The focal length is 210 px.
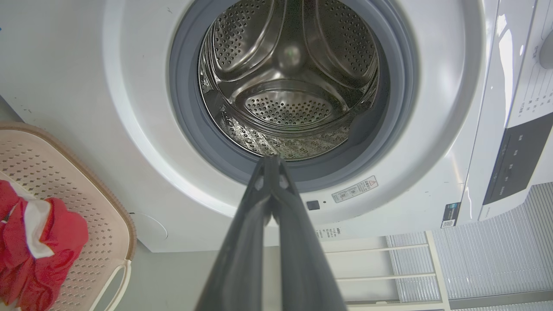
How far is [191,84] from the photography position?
0.335 metres

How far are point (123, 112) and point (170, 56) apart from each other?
124mm

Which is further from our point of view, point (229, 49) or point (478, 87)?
point (229, 49)

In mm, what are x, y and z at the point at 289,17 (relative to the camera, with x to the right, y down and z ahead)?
(39, -362, 569)

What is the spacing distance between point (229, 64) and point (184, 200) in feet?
1.460

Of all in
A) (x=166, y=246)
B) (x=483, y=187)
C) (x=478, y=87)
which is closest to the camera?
(x=478, y=87)

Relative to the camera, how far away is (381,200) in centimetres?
37.6

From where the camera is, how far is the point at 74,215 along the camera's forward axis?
319 millimetres

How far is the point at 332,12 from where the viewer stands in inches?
21.78

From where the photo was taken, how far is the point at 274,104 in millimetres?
731

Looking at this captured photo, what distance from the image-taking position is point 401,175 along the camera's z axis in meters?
0.351

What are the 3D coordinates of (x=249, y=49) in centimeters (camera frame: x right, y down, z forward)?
(-7.5, -30.4, 63.4)

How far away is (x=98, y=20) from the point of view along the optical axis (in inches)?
9.97

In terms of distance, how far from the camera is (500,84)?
0.249 m

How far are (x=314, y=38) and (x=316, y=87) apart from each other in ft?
0.485

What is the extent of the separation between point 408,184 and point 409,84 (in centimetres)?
16.5

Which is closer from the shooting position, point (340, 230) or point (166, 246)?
point (340, 230)

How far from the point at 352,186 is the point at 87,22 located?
45.9 centimetres

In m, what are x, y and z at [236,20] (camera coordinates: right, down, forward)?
(-0.109, -0.370, 0.599)

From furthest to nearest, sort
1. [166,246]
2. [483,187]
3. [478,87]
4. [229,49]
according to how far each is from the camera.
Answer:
[229,49]
[166,246]
[483,187]
[478,87]

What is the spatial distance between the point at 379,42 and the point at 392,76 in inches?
1.85

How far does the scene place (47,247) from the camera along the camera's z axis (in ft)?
0.868
